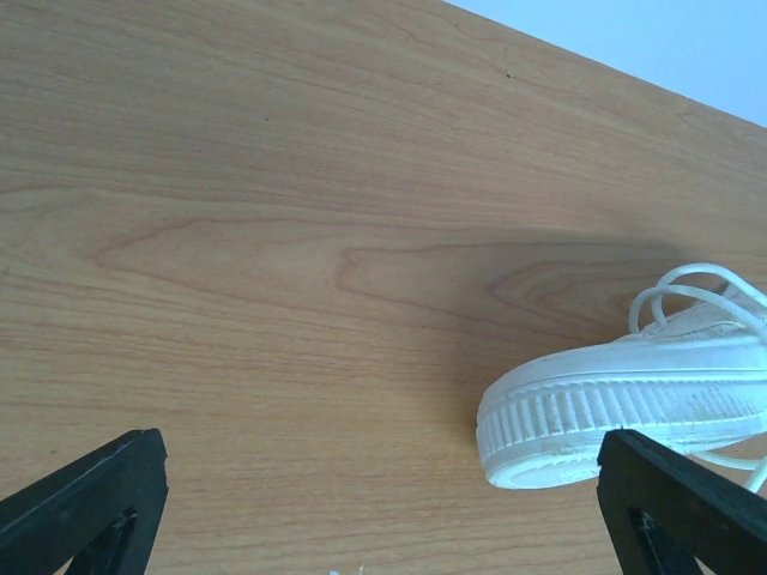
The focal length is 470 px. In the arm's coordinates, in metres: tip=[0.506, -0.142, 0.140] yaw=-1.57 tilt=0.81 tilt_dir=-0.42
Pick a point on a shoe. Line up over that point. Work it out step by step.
Shoe: at (683, 382)
Where the gripper would land: (269, 443)
Gap right in the image ≈ 0.148 m
Gap up in the image ≈ 0.025 m
Image right, in the arm's axes = (cos(yaw), sin(yaw)) = (cos(-1.57), sin(-1.57)) = (0.001, -1.000)
Image up, in the arm's axes = (-sin(yaw), cos(yaw)) = (1.000, 0.001)
Move = gap right * image right + gap up * image up = 0.148 * (0.001, -1.000) + 0.025 * (1.000, 0.001) = (0.025, -0.148) m
Target = tip + move = (0.506, -0.142) + (0.025, -0.148) = (0.531, -0.290) m
Length of the move = sqrt(0.025^2 + (-0.148)^2) = 0.150 m
Lined up before moving (within 0.02 m)? 0.150 >= 0.02, so no
